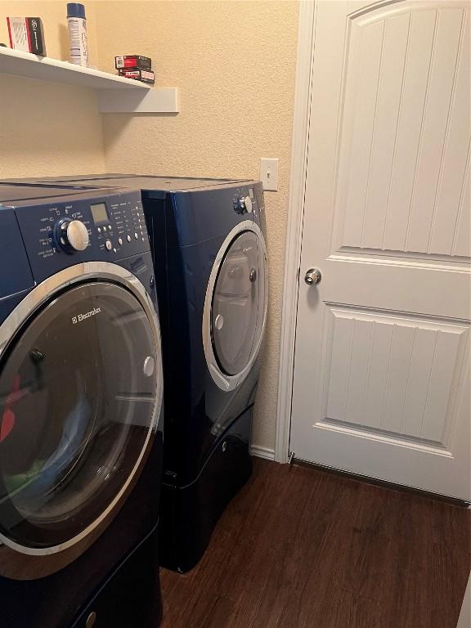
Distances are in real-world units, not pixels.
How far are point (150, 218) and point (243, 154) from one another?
740 mm

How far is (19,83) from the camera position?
1566 mm

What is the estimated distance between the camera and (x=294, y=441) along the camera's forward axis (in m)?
2.12

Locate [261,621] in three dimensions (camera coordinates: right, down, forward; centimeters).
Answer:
(8, 96, 143)

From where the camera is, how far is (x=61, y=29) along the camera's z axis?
5.51ft

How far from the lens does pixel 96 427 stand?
39.7 inches

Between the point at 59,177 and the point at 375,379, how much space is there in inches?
57.0

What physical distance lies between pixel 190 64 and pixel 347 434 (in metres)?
1.66

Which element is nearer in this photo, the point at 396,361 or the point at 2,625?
the point at 2,625

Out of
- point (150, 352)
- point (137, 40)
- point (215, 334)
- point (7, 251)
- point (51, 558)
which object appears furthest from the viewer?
point (137, 40)

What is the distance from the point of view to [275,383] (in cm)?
205

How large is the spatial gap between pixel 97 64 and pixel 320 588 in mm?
2176

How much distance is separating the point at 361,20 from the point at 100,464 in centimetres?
159

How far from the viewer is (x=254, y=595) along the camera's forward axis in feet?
4.94

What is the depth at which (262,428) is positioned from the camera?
84.1 inches

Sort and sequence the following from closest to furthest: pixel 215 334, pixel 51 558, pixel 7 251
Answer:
pixel 7 251
pixel 51 558
pixel 215 334

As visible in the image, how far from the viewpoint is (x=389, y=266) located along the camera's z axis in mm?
1733

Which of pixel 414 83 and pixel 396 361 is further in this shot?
pixel 396 361

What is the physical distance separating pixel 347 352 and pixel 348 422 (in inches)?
13.0

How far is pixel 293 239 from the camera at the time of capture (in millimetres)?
1821

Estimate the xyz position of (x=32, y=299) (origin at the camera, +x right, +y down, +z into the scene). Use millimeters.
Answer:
(-332, -23, 750)

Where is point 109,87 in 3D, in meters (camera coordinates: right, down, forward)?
(-0.51, -0.92, 1.87)

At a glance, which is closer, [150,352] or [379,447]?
[150,352]
